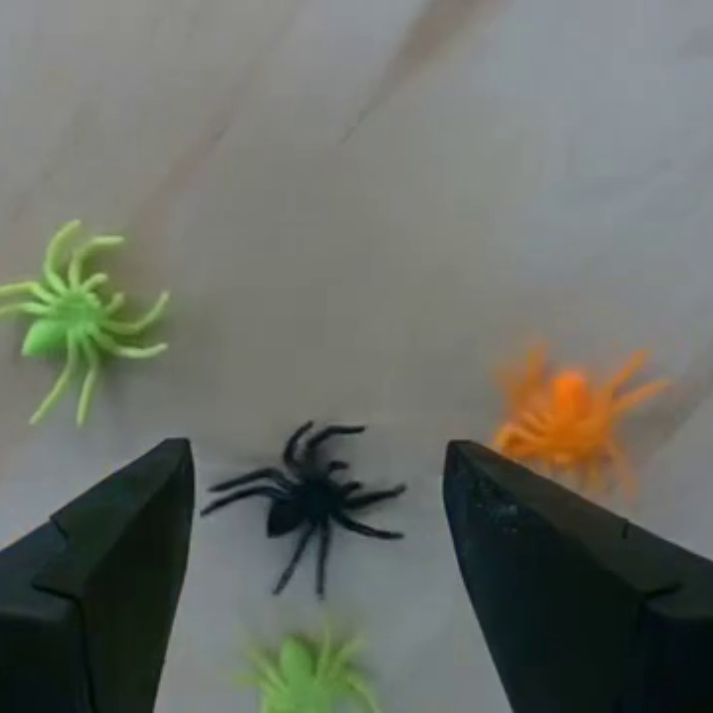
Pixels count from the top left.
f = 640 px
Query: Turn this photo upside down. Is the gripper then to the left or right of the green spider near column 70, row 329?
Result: left
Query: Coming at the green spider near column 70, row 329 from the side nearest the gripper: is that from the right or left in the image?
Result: right
